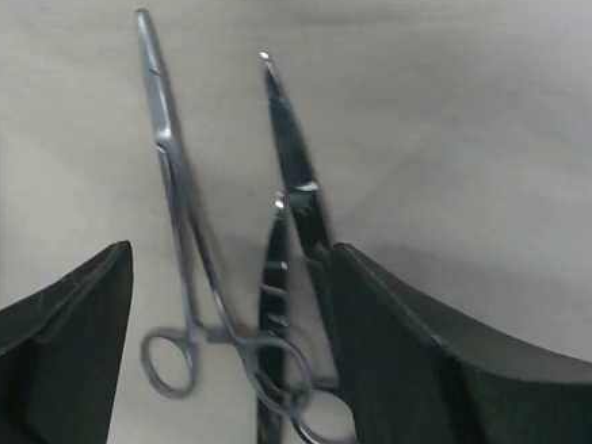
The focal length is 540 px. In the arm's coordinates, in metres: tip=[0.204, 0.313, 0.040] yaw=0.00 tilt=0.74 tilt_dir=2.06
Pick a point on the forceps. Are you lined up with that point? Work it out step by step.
Forceps: at (171, 173)
Spot straight below the gripper: (265, 231)
Offset right in the picture ~ -0.033 m
Offset up in the picture ~ 0.017 m
Picture right, in the arm's axes = (cos(yaw), sin(yaw)) = (cos(0.00), sin(0.00)) = (1.000, 0.000)
Picture up, in the arm's axes = (-sin(yaw), cos(yaw)) = (0.000, 1.000)
Move = offset right * picture right + offset up * picture up = -0.033 * (1.000, 0.000) + 0.017 * (0.000, 1.000) = (-0.033, 0.017) m
Target = tip + move = (0.204, 0.313) + (-0.033, 0.017) = (0.171, 0.330) m
Length of the move = sqrt((-0.033)**2 + 0.017**2) = 0.037 m
Lined up (within 0.02 m)? 0.037 >= 0.02, so no
